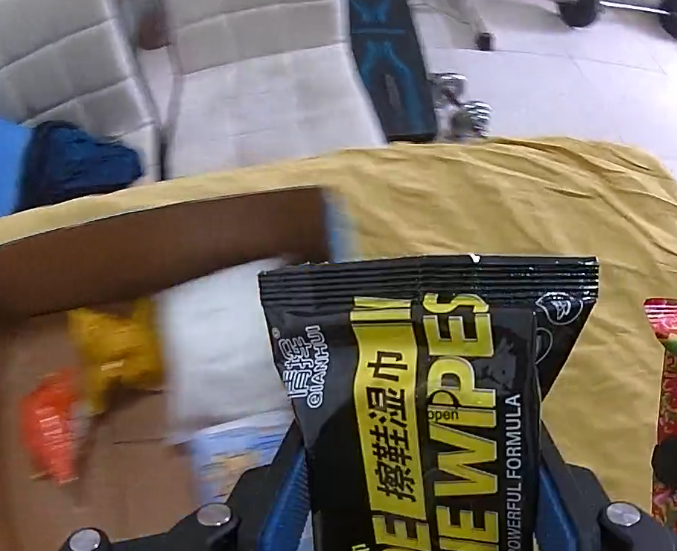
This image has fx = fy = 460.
the orange pack at (54, 433) → the light blue pack at (233, 455) length	0.137 m.
the white pack at (218, 351) ↔ the yellow pack at (118, 351) distance	0.083 m.
depth to the white pack at (218, 351)	0.284 m.
